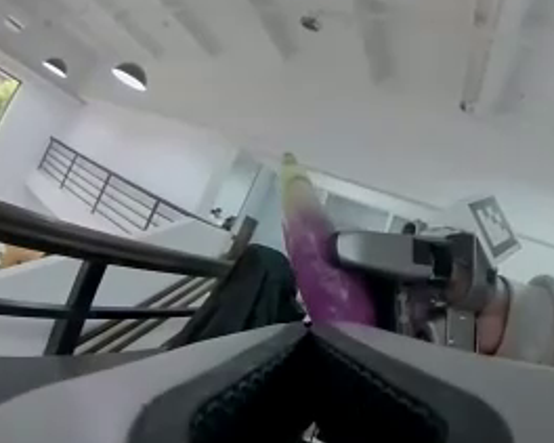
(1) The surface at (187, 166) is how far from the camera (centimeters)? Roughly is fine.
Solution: Somewhere near 522cm.
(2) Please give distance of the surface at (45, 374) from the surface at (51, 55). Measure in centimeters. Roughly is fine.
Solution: Approximately 726cm.
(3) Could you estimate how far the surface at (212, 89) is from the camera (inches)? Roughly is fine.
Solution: It's roughly 206in from the lens.
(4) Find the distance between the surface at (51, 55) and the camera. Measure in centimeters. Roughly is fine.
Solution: The depth is 529cm.
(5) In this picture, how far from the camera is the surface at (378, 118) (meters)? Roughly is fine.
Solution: 3.98m or so.
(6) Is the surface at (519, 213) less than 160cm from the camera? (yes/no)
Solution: no
